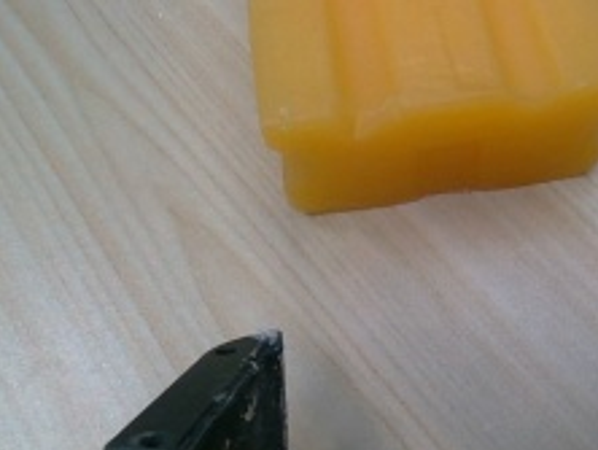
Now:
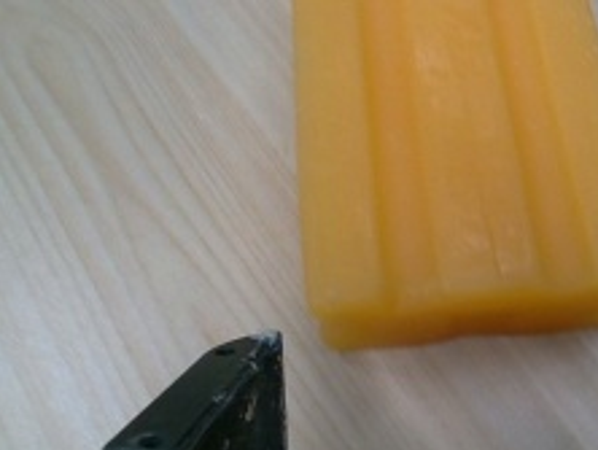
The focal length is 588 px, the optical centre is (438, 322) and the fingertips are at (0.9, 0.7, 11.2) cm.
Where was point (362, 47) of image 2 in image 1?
out of view
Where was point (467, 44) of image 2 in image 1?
out of view
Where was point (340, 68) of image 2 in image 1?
out of view
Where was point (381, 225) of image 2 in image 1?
[332, 25]
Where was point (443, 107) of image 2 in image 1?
out of view
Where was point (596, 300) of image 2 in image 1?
[566, 119]
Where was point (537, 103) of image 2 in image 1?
out of view
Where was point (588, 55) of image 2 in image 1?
out of view
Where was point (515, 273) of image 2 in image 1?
[475, 81]
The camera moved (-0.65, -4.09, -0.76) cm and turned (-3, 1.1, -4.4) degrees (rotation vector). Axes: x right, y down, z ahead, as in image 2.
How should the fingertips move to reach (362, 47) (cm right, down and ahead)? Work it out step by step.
In image 1: out of view, so can't triangulate
Depth by eye ≈ 13.6 cm
Right of the camera = (x - centre x) · depth / focal length = (362 - 438) · 13.6 / 588 = -1.8 cm
Down from the camera = (y - centre y) · depth / focal length = (47 - 322) · 13.6 / 588 = -6.4 cm
From the fingertips = (right, down, depth) - fingertips = (-1.8, -6.4, 13.6) - (0.9, 0.7, 11.2) = (-2.7, -7.1, 2.4) cm
Between the fingers? no
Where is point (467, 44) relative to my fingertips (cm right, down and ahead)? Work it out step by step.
In image 1: out of view, so can't triangulate
Depth by eye ≈ 13.8 cm
Right of the camera = (x - centre x) · depth / focal length = (467 - 438) · 13.8 / 588 = 0.7 cm
Down from the camera = (y - centre y) · depth / focal length = (44 - 322) · 13.8 / 588 = -6.5 cm
From the fingertips = (right, down, depth) - fingertips = (0.7, -6.5, 13.8) - (0.9, 0.7, 11.2) = (-0.2, -7.2, 2.6) cm
Between the fingers? no
